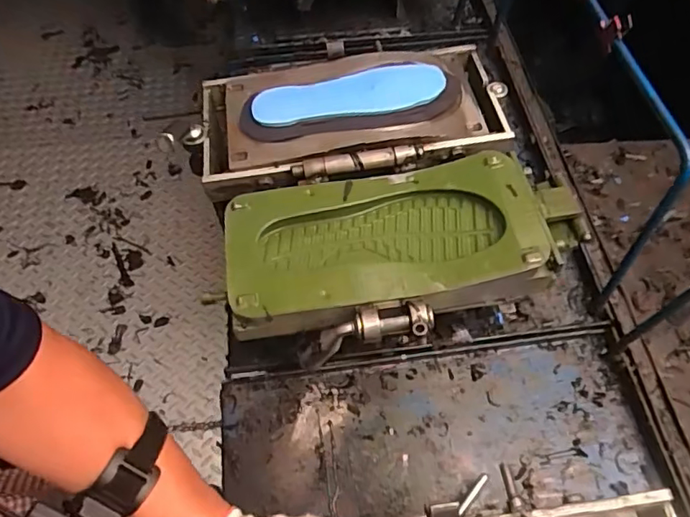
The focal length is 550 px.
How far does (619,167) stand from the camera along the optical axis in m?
1.07

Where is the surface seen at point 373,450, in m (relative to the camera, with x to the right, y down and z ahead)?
(0.034, 0.230, 0.655)

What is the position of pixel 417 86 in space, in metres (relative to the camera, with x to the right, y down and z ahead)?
(0.096, -0.228, 0.724)

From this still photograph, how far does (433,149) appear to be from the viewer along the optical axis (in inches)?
27.93

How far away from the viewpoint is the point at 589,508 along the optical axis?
1.557 feet

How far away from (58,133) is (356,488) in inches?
82.99

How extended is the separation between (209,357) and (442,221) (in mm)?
1063

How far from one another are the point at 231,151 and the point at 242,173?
0.04 metres

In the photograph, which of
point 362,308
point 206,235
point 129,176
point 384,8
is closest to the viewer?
point 362,308

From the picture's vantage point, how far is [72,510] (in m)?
0.38

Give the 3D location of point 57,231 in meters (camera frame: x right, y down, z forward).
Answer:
(-0.992, -0.093, 1.883)

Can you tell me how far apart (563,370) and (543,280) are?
169 millimetres

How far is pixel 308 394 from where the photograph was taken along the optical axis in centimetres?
69.8

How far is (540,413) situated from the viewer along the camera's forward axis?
26.42 inches

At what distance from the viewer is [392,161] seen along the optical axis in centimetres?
68.0

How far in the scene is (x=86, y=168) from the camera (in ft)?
6.78

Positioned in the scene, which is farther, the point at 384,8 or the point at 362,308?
the point at 384,8

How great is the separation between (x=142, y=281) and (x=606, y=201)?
135.6 cm

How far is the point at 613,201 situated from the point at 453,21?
18.78 inches

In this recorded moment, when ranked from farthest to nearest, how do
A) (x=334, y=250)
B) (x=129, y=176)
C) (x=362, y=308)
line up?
(x=129, y=176) → (x=334, y=250) → (x=362, y=308)

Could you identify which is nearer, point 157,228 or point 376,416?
point 376,416

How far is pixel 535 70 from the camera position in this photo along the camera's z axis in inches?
63.86

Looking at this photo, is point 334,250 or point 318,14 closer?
point 334,250
